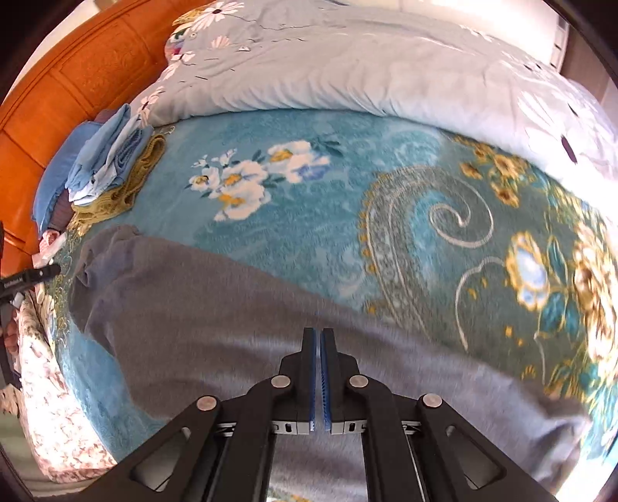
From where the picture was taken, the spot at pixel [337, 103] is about 29.4 cm away.
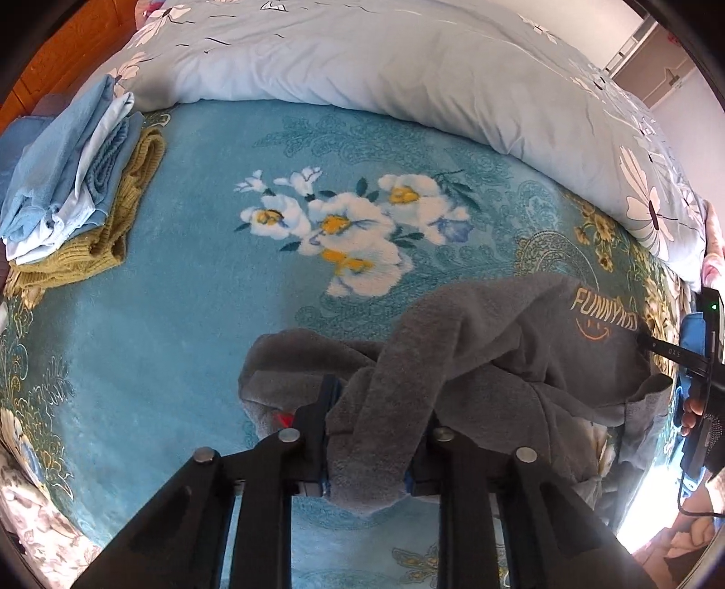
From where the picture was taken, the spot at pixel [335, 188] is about 25.6 cm away.
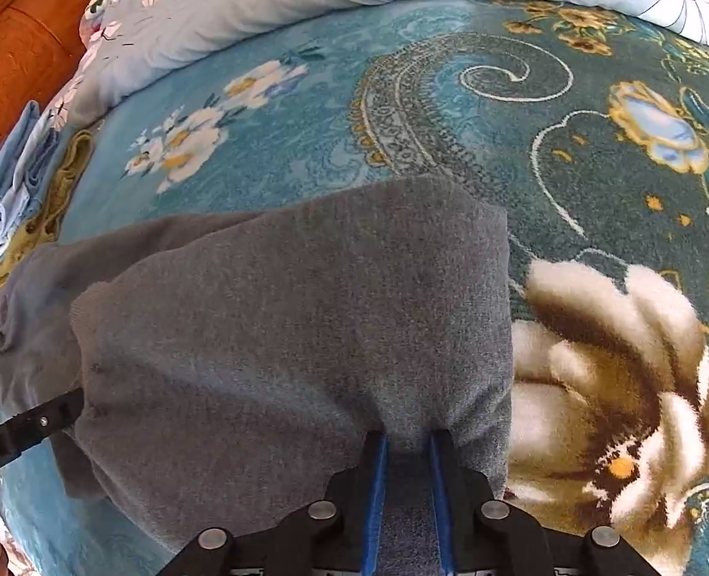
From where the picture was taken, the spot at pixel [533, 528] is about 5.6 cm away.
